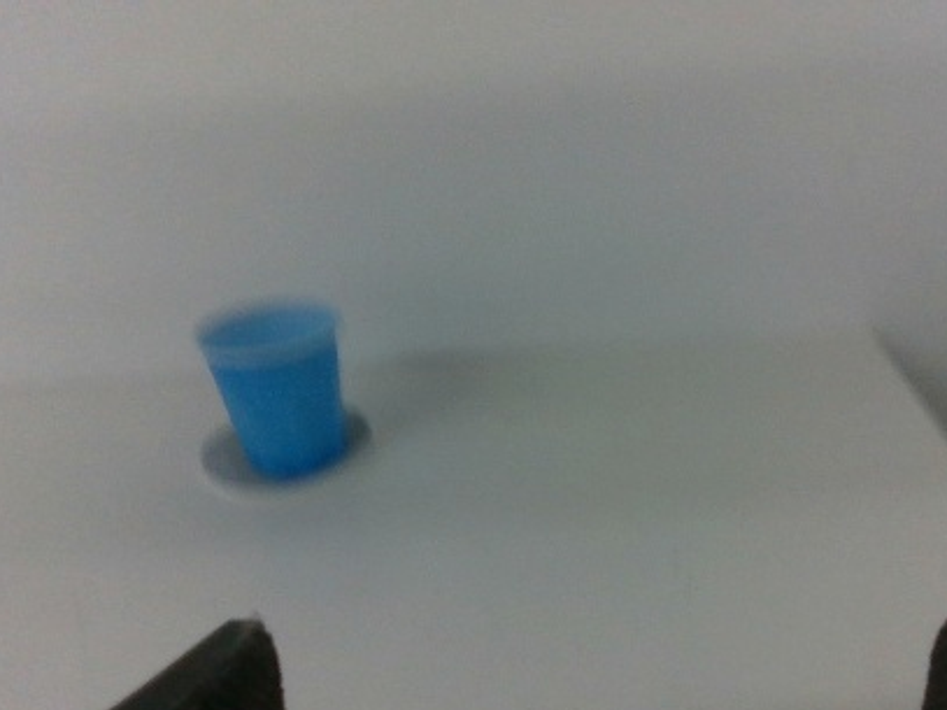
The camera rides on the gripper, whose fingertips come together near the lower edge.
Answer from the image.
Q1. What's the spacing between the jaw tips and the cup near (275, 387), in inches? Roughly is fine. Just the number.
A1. 16

